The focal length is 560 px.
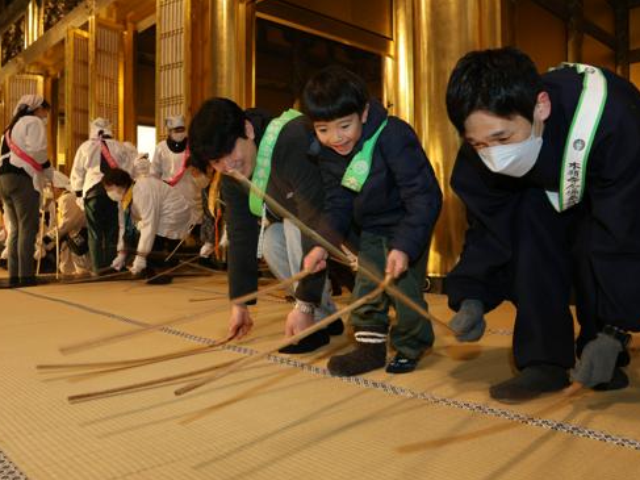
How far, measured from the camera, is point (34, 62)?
7541 mm

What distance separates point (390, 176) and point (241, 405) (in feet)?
2.18

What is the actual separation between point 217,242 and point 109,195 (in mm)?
915

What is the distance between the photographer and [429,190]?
135 cm

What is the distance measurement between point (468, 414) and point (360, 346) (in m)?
0.41

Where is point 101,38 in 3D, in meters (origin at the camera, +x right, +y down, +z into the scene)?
(-2.34, -2.15, 5.89)

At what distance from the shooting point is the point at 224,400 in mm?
1159

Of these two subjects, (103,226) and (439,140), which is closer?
(439,140)

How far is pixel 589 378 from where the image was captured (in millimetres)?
1106

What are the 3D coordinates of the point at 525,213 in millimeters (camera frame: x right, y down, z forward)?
(457, -59, 1264)

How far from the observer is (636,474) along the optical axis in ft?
2.64

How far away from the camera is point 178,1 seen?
4.78 meters

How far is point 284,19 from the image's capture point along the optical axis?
505 centimetres

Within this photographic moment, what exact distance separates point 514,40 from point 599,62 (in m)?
3.22

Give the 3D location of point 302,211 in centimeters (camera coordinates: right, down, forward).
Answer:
(-5, -8, 157)

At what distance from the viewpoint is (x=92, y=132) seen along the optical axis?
13.5 ft

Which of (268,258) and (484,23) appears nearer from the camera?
(268,258)

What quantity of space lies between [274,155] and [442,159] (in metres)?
1.75

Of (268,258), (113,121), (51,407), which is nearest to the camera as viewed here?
(51,407)

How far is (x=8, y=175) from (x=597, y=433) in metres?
3.51

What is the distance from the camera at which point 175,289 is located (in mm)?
3277

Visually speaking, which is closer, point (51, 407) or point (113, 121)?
point (51, 407)

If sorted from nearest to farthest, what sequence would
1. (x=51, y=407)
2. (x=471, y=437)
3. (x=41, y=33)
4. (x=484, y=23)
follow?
(x=471, y=437) → (x=51, y=407) → (x=484, y=23) → (x=41, y=33)
